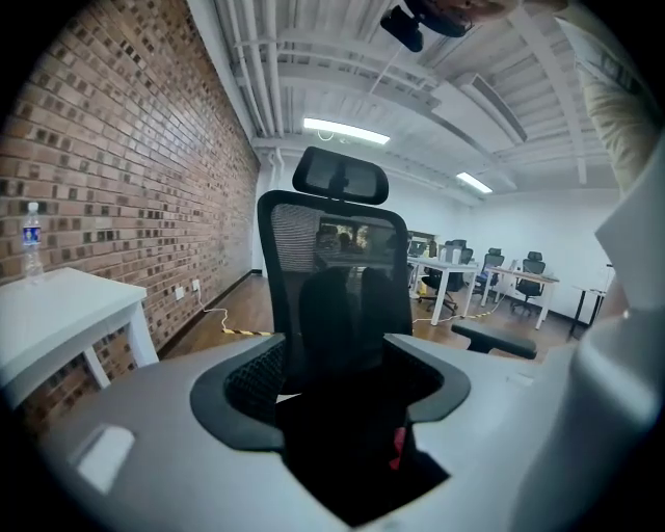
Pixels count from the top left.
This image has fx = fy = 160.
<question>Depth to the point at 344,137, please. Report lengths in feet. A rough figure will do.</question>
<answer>8</answer>
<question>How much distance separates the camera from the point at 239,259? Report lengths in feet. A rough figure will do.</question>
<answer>7</answer>
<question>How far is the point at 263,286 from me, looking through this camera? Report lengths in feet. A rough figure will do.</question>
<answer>8</answer>
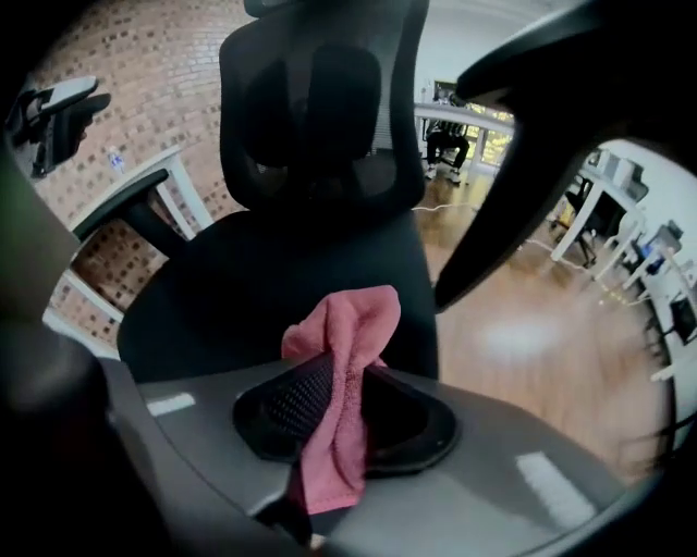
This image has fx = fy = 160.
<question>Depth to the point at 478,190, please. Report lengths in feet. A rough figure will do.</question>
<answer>5</answer>
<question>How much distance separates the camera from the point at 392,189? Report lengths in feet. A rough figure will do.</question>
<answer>1</answer>
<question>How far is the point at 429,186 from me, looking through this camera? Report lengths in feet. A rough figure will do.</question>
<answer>5</answer>
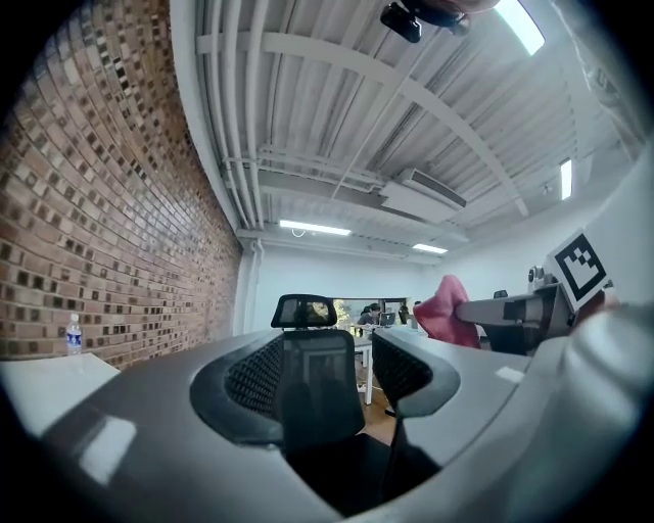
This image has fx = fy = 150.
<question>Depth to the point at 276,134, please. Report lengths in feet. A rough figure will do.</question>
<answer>5</answer>
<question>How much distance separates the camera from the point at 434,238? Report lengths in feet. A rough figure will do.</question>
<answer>12</answer>
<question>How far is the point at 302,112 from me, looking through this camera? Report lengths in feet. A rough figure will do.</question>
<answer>4</answer>
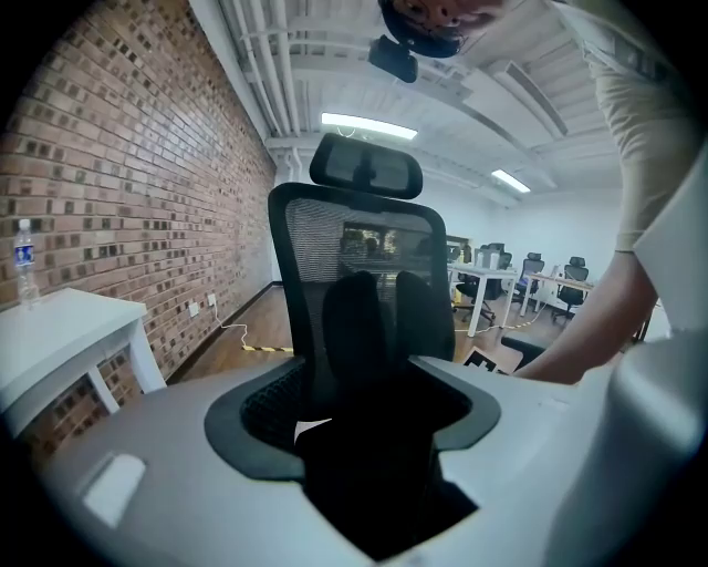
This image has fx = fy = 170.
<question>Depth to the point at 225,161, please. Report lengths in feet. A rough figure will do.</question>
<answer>4</answer>
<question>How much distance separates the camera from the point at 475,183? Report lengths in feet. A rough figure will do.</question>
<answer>9</answer>
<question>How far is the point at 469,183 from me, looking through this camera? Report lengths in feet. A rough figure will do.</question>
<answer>9</answer>
